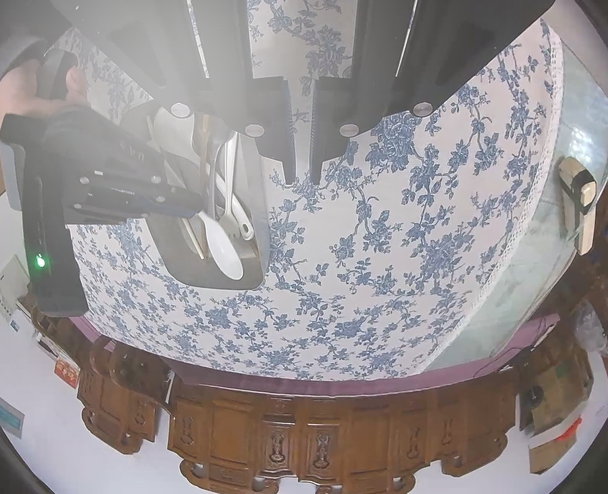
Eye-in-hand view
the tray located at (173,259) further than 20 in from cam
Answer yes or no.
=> No.
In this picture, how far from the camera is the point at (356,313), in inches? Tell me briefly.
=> Approximately 14.2 in.
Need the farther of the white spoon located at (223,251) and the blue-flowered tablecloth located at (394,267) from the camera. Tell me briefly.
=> The blue-flowered tablecloth.
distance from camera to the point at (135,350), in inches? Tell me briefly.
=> Around 28.3 in.
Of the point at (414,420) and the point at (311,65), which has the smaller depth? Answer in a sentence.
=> It looks like the point at (311,65) is nearer.
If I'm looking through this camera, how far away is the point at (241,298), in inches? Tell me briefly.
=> Roughly 14.0 in.
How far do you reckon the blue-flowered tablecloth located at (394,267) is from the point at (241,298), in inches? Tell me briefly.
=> About 9.0 in.
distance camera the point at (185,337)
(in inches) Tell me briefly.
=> Approximately 18.4 in.
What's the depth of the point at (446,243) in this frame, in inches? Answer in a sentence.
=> I'd estimate 10.7 in.
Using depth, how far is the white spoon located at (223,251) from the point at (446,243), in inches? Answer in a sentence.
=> I get 10.6 in.
